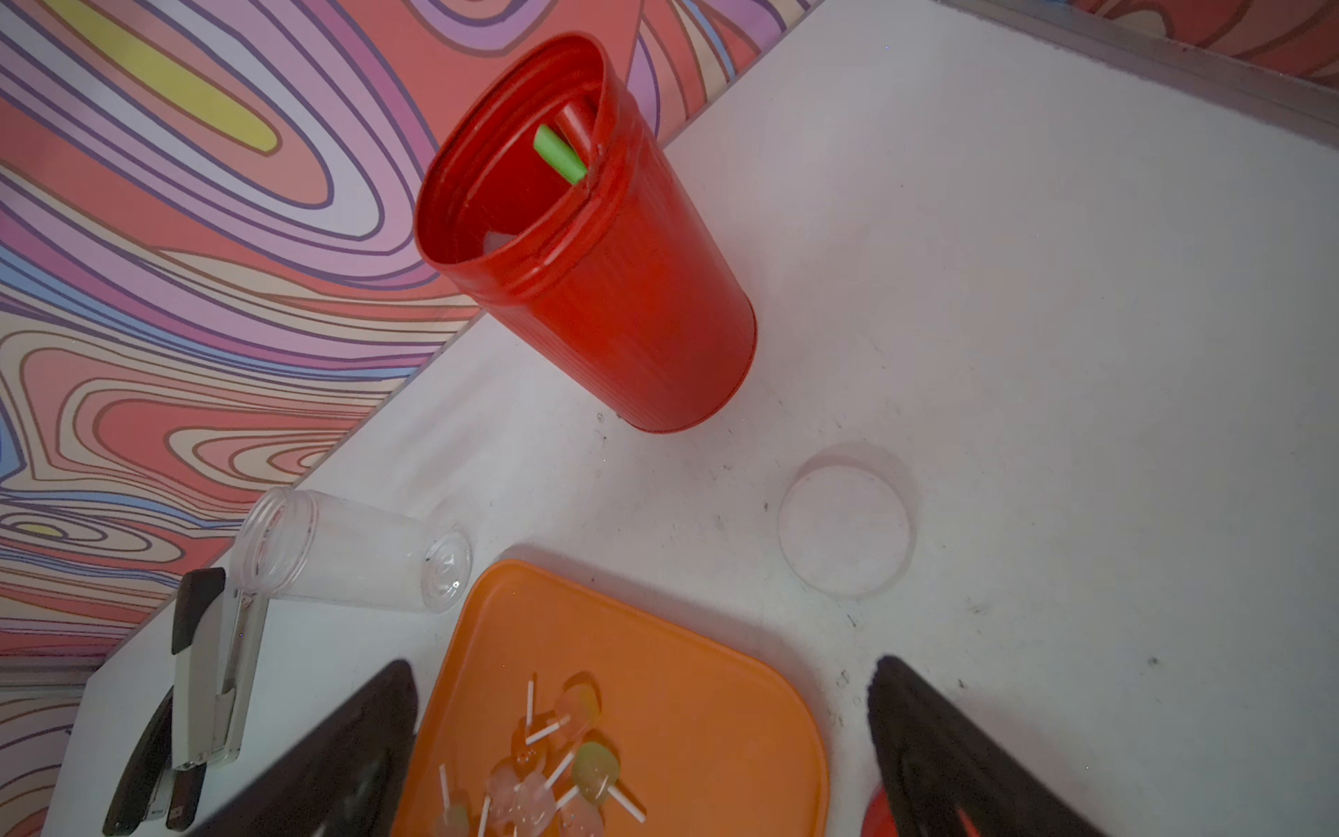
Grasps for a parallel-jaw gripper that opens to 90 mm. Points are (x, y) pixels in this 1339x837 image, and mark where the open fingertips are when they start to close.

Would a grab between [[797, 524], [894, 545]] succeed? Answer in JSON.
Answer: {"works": false, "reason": "too_narrow"}

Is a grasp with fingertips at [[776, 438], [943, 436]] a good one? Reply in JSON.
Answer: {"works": false, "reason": "misses"}

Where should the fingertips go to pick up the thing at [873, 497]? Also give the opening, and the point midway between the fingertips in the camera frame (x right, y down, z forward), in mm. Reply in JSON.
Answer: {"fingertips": [[776, 581], [914, 478]], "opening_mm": 76, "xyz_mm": [90, 49, 214]}

